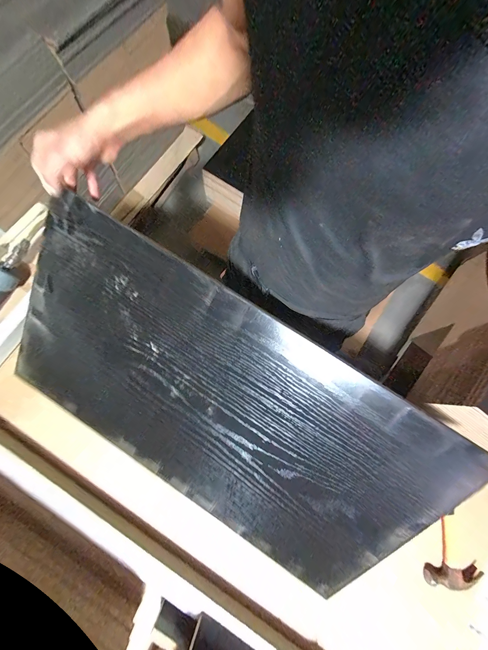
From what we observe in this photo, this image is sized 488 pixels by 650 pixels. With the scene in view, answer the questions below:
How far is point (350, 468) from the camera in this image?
14.72 inches

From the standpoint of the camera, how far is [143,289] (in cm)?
41.2

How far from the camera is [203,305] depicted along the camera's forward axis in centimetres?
38.6

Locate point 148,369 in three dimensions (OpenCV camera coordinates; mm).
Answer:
(-167, 83, 438)

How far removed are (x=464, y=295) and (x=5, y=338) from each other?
1790mm

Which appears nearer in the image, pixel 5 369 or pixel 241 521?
pixel 241 521

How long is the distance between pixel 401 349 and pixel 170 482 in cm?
142.7

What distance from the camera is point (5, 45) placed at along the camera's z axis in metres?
0.82

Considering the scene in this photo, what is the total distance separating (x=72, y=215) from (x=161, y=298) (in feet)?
0.65

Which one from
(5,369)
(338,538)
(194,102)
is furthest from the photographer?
(5,369)

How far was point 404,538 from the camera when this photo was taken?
0.37 meters

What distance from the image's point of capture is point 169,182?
61.41 inches

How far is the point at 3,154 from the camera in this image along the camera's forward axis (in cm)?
89.1

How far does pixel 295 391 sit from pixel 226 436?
15.2cm

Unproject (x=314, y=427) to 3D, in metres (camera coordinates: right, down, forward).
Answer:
(0.108, 0.160, 0.374)

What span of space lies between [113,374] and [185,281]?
230 mm

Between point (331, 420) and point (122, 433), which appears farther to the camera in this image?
point (122, 433)

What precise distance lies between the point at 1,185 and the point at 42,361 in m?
0.86

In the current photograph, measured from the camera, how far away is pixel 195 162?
64.12 inches

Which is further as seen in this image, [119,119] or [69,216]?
[69,216]

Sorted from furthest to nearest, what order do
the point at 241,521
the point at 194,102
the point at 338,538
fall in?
the point at 241,521 → the point at 338,538 → the point at 194,102

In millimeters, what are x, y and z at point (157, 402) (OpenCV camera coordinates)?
(-156, 145, 447)

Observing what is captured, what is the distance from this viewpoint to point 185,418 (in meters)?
0.44
